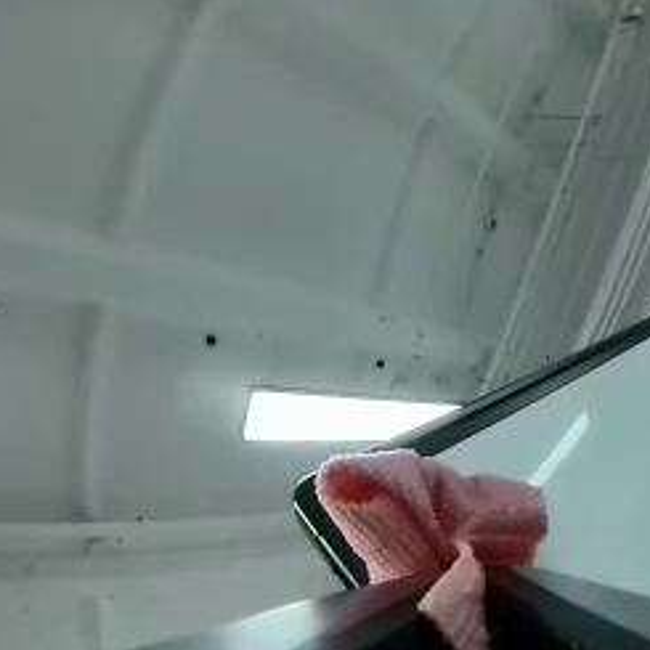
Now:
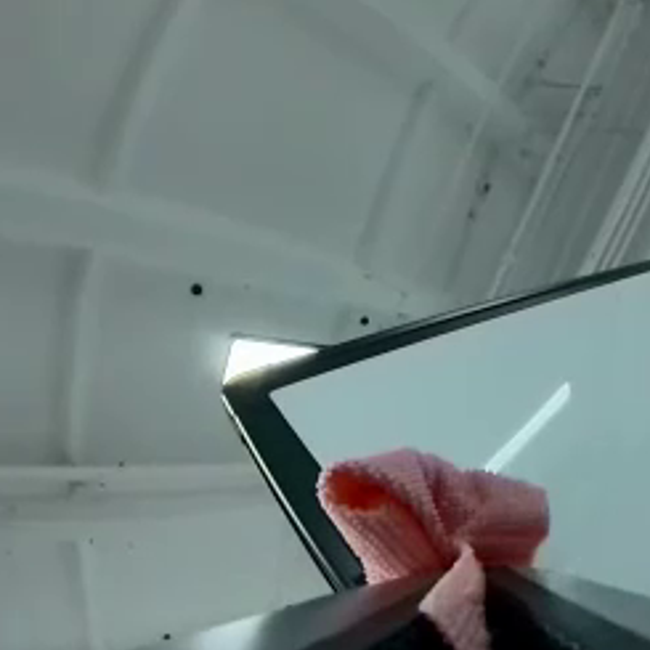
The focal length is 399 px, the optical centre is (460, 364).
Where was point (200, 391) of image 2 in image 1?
[220, 444]
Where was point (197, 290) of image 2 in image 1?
[212, 341]
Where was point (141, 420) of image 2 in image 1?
[159, 474]
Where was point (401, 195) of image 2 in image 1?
[411, 236]
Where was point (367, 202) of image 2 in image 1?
[378, 246]
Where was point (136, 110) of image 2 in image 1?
[144, 162]
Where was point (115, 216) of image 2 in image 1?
[126, 269]
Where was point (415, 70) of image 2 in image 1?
[417, 112]
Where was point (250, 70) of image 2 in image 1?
[256, 119]
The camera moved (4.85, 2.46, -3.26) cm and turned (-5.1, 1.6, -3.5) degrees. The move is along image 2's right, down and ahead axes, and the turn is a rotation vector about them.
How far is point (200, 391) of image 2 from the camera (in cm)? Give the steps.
Same point in image 1: (220, 444)
Lens distortion: too large to triangulate
Estimated depth ≈ 200.2 cm
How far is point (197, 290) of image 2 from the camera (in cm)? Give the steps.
Same point in image 1: (212, 341)
Lens distortion: too large to triangulate
Estimated depth ≈ 179.4 cm
